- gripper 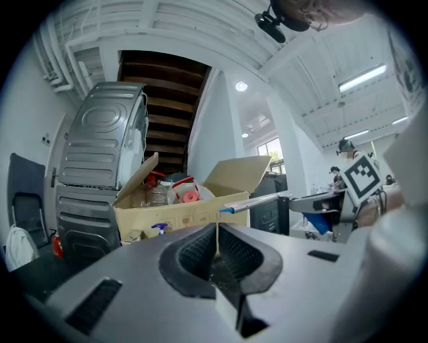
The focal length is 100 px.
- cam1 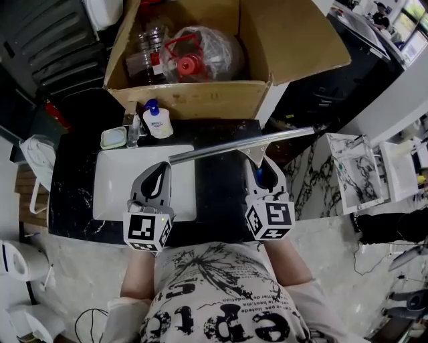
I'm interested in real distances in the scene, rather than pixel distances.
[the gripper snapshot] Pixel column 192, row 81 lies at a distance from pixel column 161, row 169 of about 1.78 m.
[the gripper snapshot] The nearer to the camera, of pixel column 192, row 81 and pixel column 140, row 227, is pixel column 140, row 227.
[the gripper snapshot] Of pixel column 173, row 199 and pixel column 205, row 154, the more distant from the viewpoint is pixel column 205, row 154.
